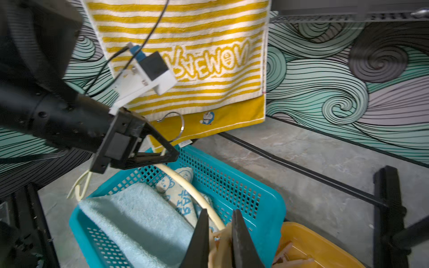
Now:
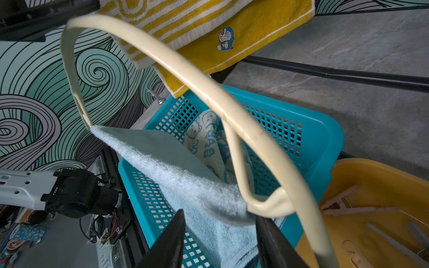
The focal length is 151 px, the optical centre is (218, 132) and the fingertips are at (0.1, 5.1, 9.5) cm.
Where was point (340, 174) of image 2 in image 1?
[282, 234]
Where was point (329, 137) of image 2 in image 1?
[278, 208]
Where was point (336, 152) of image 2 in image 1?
[281, 220]
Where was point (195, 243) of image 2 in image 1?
out of view
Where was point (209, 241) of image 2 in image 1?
out of view
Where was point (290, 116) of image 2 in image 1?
[253, 187]
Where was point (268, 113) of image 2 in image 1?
[237, 182]
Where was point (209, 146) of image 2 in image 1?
[184, 205]
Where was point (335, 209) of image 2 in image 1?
[280, 263]
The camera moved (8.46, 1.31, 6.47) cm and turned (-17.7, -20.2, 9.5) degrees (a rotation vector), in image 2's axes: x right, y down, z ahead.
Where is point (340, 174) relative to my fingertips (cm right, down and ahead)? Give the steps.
In image 1: (282, 234)
Lens distortion: small, but non-square pixels can throw off triangulation
Estimated depth ≈ 20.1 cm
Right of the camera ≈ 16.3 cm
Down from the camera ≈ 5.3 cm
Offset = (right, down, depth) - fingertips = (16.3, 5.3, 20.1) - (0.1, 5.1, 9.5) = (16.2, 0.2, 10.6) cm
Between the fingers? no
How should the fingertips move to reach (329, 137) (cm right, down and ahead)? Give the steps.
In image 1: (278, 208)
Lens distortion: small
Without the rotation = (278, 208) rotated by (17.7, 20.2, -9.5) degrees = (353, 150)
Shift in x = 353 - 329 = 24 px
Pixels from centre = 353 - 218 = 135 px
Depth = (focal length × move right - pixels from centre × move ahead) / shift = (151 × 8.46 - 135 × 6.47) / 24 = (1277.46 - 873.45) / 24 = 404.01 / 24 = 16.8 cm
Right of the camera = (x - centre x) × depth / focal length = (329 - 218) × 16.8 / 151 = 12.3 cm
Down from the camera = (y - centre y) × depth / focal length = (137 - 132) × 16.8 / 151 = 0.6 cm
Offset = (right, down, depth) - fingertips = (12.3, 0.6, 16.8) - (0.1, 5.1, 9.5) = (12.2, -4.5, 7.3) cm
Between the fingers? no
